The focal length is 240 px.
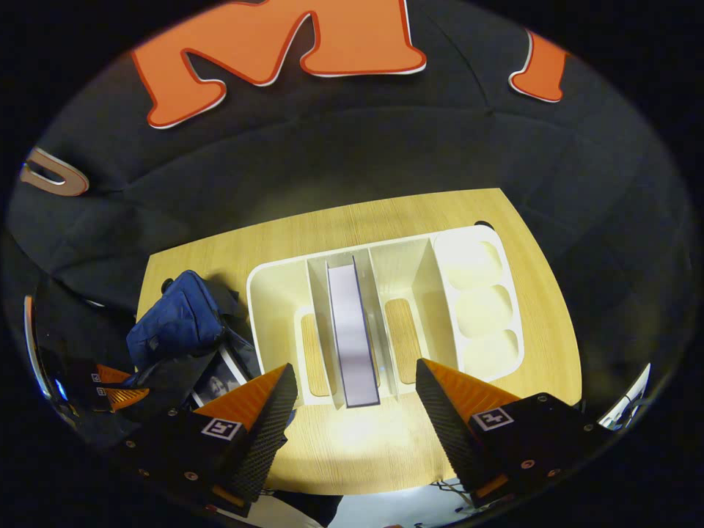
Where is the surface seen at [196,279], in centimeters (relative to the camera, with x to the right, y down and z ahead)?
(-29.4, 3.2, 37.4)

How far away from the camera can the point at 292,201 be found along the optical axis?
1.583 ft

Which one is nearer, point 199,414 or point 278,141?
point 199,414

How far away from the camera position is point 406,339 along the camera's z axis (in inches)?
15.42

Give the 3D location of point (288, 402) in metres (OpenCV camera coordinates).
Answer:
(-0.037, 0.092, 0.113)

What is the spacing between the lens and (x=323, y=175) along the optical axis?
0.410 m

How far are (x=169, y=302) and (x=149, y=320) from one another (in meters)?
0.082

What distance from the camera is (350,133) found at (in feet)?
1.009

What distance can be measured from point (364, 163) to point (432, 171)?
0.515 feet

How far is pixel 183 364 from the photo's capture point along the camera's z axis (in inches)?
8.66

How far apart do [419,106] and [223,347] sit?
0.553m

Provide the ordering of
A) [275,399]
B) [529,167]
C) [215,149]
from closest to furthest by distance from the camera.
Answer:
[275,399]
[215,149]
[529,167]

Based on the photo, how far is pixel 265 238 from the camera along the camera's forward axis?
0.544m

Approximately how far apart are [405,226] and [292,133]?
331mm

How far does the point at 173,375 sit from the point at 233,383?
0.501 feet

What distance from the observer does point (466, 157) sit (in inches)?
15.32

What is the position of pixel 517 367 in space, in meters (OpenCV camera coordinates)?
(0.213, 0.146, 0.217)

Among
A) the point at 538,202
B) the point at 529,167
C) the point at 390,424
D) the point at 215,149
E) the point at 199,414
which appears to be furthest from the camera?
the point at 538,202

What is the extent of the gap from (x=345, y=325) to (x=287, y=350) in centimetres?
22.1

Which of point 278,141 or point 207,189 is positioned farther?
point 207,189

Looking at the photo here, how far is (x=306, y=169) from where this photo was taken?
380 mm

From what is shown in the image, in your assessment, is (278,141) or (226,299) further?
(226,299)

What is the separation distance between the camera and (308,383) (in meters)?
0.368
